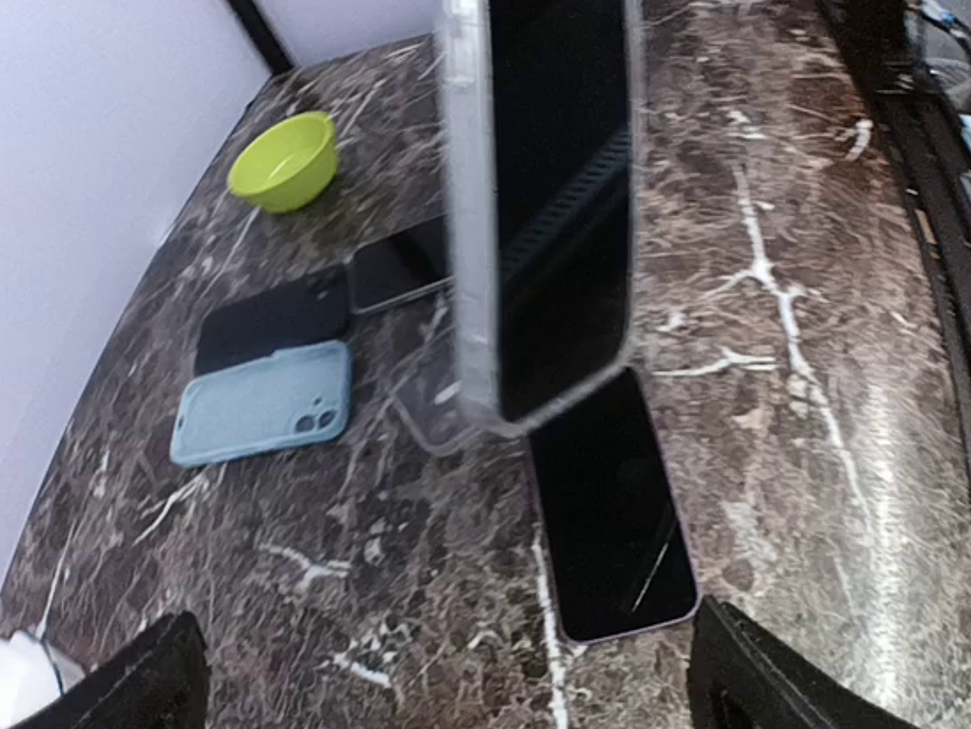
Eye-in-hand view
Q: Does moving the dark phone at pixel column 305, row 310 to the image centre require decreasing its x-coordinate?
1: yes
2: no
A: 2
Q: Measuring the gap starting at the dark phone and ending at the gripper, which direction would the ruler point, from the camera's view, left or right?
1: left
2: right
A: 2
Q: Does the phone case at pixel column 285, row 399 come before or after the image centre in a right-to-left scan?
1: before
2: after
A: 2
